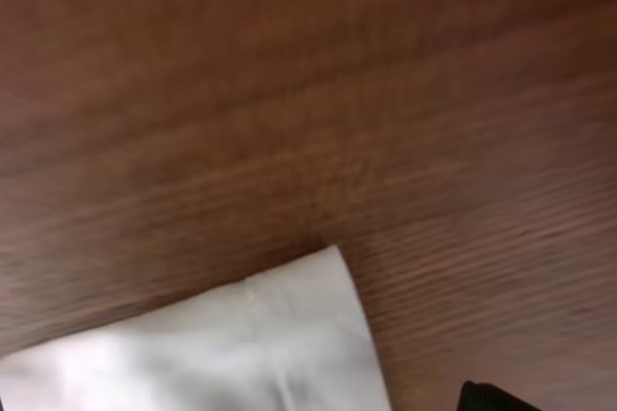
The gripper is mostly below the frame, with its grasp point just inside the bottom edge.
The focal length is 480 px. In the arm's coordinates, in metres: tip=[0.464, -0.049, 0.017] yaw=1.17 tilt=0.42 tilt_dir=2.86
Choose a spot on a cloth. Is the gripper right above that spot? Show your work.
Cloth: pixel (217, 397)
Spot straight below the gripper: (245, 360)
Error right in the picture ≈ -0.007 m
Error up in the picture ≈ -0.011 m
Picture right, in the arm's axes = (cos(yaw), sin(yaw)) = (cos(1.17), sin(1.17)) = (0.390, 0.921)
Picture up, in the arm's axes = (-sin(yaw), cos(yaw)) = (-0.921, 0.390)
Move = error right * picture right + error up * picture up = -0.007 * (0.390, 0.921) + (-0.011) * (-0.921, 0.390) = (0.007, -0.011) m
New position = tip + move = (0.464, -0.049) + (0.007, -0.011) = (0.471, -0.060) m
Distance to move = sqrt(0.007^2 + (-0.011)^2) = 0.013 m
Lined up (within 0.02 m)? 0.013 < 0.02, so yes
